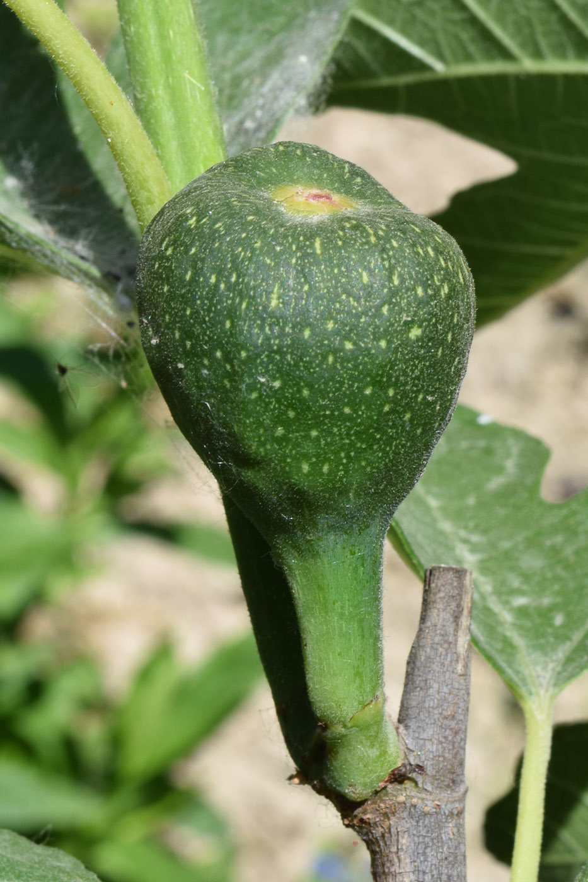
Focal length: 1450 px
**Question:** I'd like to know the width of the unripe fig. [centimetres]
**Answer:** The unripe fig has a width of 3cm.

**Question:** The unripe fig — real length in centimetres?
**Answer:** The overall length of the unripe fig works out to 7cm.

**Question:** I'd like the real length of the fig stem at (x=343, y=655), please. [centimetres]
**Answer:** Lengthwise, the fig stem at (x=343, y=655) comes in at around 3cm.

